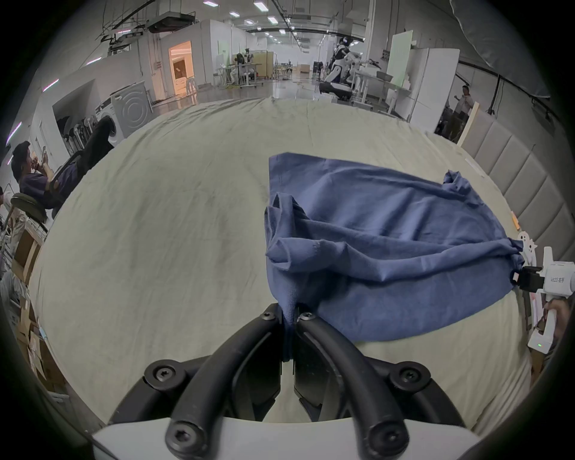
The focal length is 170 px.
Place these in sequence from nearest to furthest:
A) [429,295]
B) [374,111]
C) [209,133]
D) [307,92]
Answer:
[429,295] < [209,133] < [374,111] < [307,92]

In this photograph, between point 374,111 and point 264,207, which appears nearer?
point 264,207

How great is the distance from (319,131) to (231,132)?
0.764ft

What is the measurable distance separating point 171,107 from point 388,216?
17.895 ft

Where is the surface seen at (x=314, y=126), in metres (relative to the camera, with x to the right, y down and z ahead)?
(0.078, -0.297, 0.424)

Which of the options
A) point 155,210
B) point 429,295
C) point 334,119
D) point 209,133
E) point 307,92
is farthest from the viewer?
point 307,92

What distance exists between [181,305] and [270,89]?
4958mm

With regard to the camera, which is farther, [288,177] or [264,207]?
[288,177]

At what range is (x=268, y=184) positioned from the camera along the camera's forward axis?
0.254m

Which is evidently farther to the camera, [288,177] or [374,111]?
[374,111]

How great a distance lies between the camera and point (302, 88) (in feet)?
11.520

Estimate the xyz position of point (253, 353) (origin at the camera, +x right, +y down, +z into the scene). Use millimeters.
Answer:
(-15, 53, 60)

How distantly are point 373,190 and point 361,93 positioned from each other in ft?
15.409

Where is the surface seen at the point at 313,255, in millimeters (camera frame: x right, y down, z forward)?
(18, 18, 117)

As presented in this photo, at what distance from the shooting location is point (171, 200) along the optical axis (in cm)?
23.2

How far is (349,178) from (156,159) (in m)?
0.439

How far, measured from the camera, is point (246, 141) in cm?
34.6

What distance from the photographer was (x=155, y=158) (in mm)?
319

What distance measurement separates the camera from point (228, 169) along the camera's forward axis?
28.0cm

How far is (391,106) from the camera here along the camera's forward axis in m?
2.541

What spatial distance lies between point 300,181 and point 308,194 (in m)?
0.034

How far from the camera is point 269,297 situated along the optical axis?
158mm

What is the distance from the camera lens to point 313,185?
24.8cm
